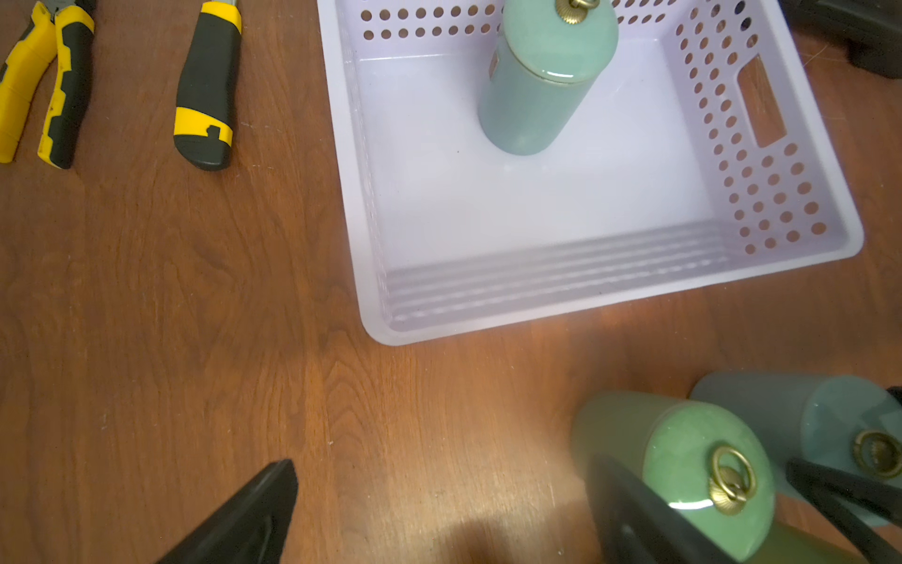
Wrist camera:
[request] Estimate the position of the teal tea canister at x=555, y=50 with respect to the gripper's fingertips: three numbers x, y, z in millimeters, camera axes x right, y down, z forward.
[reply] (71, -193, 107)
